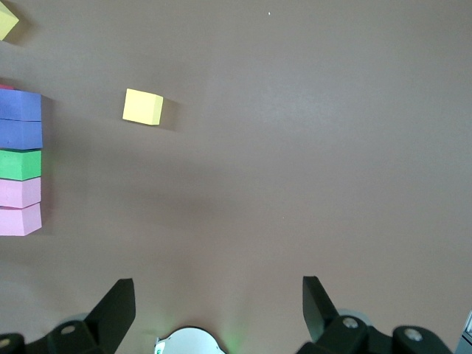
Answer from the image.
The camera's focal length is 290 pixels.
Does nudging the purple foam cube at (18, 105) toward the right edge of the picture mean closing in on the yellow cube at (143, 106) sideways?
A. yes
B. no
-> A
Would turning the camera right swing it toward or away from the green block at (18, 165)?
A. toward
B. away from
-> B
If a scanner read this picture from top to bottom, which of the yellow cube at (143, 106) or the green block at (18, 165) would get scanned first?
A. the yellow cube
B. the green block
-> A
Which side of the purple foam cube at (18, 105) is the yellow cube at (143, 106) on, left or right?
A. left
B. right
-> B
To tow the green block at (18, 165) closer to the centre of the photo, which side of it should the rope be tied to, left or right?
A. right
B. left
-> A
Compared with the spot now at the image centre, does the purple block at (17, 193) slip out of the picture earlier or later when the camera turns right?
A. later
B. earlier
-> B
